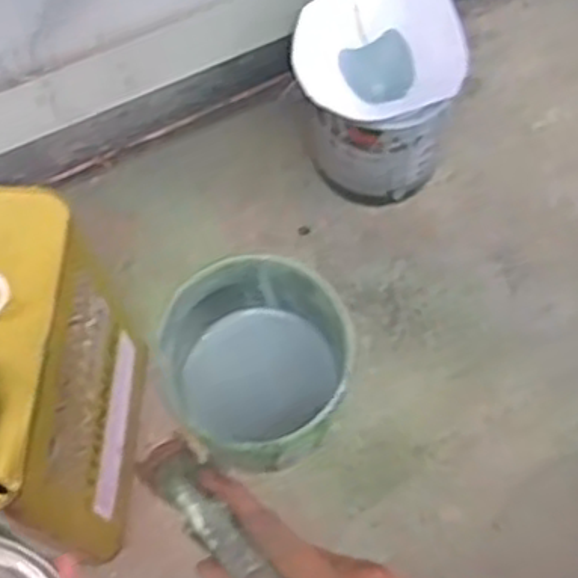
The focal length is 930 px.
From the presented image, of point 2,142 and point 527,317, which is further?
point 527,317

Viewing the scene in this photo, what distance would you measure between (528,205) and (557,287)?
75 millimetres

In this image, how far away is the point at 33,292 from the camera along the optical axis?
0.484 m

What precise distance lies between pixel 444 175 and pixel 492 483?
257 millimetres

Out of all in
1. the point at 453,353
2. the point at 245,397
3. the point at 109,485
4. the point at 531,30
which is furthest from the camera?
the point at 531,30

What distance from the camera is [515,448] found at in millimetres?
692

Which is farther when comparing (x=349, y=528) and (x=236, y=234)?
(x=236, y=234)

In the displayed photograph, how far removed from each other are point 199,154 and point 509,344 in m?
0.292

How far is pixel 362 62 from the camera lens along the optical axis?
0.694m

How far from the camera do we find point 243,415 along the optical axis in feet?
1.392

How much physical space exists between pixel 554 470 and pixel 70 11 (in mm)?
477

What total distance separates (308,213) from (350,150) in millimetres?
83

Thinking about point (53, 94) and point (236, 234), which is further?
point (236, 234)

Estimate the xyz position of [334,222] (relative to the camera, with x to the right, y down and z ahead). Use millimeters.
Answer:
(38, -55, 765)

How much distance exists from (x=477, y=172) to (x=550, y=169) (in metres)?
0.067

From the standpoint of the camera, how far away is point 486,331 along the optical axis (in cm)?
72.7

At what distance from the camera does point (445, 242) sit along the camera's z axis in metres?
0.758

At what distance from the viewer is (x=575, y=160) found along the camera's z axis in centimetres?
79.4

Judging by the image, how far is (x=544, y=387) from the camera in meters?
0.705

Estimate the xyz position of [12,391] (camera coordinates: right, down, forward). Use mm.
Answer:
(-135, 49, 460)

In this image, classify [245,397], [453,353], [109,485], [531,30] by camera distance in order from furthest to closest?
[531,30] > [453,353] > [109,485] > [245,397]

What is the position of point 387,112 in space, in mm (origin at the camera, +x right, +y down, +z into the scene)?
(70, -126, 650)

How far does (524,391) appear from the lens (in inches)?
27.74
